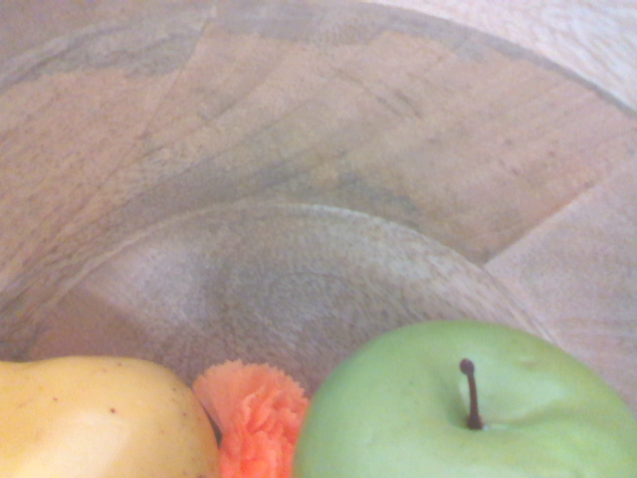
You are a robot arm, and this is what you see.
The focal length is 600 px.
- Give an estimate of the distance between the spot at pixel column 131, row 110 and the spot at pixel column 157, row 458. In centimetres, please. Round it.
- 8 centimetres
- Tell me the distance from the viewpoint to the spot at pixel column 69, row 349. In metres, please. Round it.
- 0.17 metres
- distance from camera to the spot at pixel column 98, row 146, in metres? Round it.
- 0.15 metres
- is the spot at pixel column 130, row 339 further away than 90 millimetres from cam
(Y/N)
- Y
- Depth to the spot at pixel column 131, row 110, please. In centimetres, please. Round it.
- 14 centimetres
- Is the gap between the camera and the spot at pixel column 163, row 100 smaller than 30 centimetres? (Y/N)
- Y
